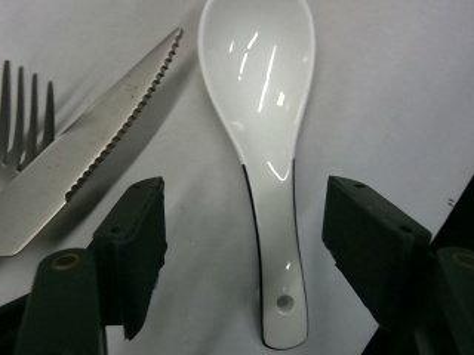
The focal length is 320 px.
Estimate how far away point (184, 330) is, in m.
0.12
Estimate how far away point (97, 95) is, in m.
0.13
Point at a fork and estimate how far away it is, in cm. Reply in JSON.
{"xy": [12, 159], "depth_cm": 12.3}
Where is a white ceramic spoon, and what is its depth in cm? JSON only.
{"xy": [256, 33], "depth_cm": 11.6}
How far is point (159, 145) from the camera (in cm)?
12.6
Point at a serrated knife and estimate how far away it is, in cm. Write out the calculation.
Location: (3, 227)
Endpoints: (35, 160), (70, 198)
Apparent size = √((70 - 35)² + (198 - 160)²) = 52 px
Actual size ≈ 1.8 cm
Depth = focal length × actual size / apparent size = 320 × 1.8 / 52 = 11.1 cm
